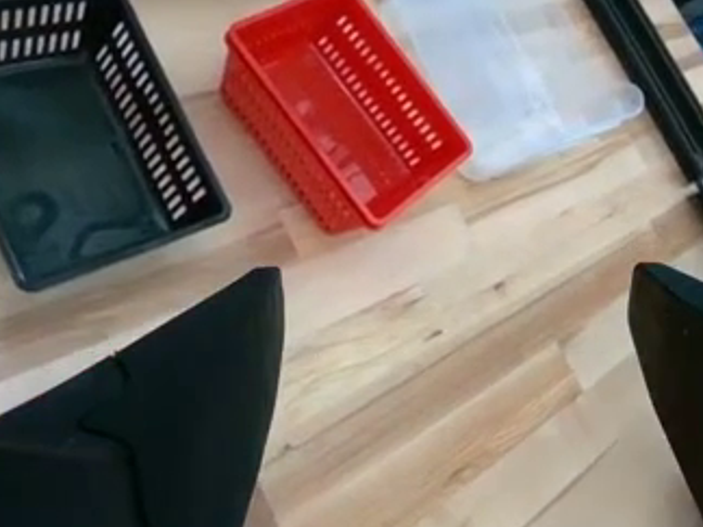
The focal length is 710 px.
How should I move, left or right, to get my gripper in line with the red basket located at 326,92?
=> left
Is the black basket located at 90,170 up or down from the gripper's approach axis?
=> down
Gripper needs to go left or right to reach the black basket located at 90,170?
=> left
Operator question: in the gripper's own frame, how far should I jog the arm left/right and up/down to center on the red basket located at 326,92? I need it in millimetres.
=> 61 mm left; 64 mm down
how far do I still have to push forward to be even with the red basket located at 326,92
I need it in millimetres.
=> 417 mm
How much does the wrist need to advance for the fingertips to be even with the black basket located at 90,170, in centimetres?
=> 28.7 cm
